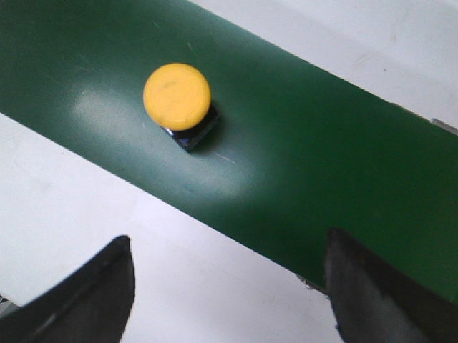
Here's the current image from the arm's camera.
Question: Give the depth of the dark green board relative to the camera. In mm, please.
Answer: The dark green board sits about 267 mm away.

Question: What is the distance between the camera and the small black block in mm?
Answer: Roughly 230 mm from the viewpoint.

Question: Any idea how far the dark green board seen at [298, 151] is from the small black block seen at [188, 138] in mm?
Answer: Best guess: 88 mm.

